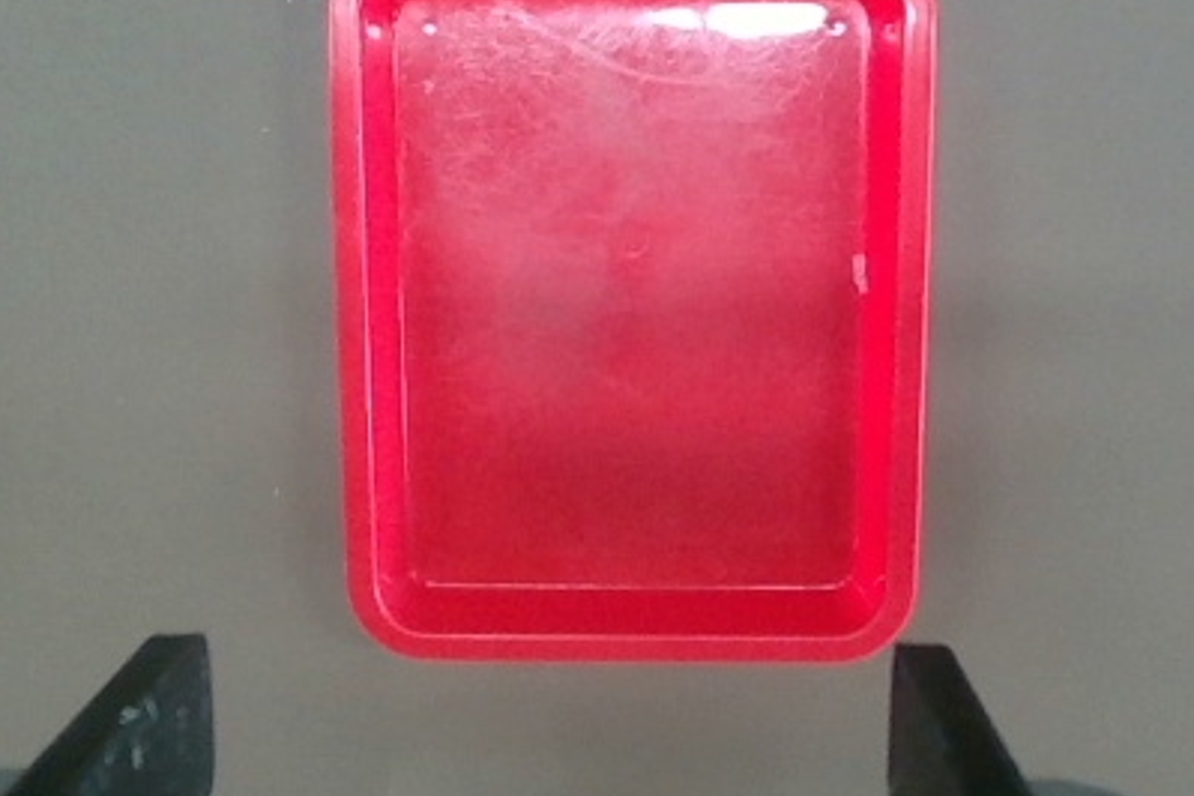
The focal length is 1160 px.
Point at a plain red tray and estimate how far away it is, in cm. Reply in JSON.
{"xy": [635, 154], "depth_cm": 54.2}
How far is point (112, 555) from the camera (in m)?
0.573
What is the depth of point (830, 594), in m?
0.561
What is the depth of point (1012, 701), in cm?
57.5
